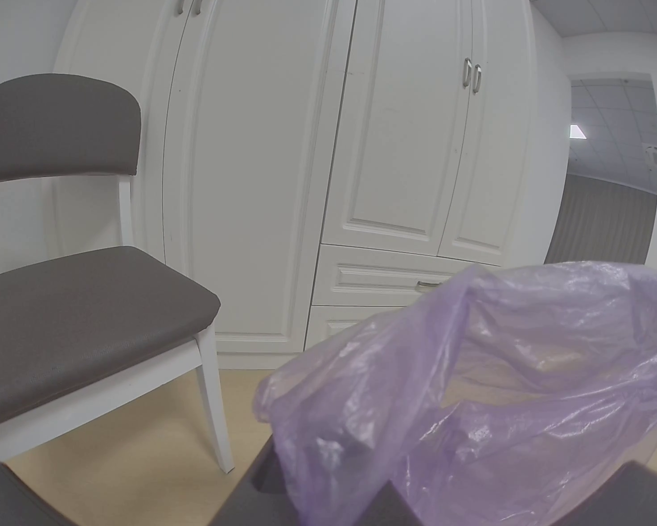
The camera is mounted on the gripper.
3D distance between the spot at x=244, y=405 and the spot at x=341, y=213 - 59.7cm.
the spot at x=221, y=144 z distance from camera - 46.7cm.
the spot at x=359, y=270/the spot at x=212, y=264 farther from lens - The spot at x=359, y=270.
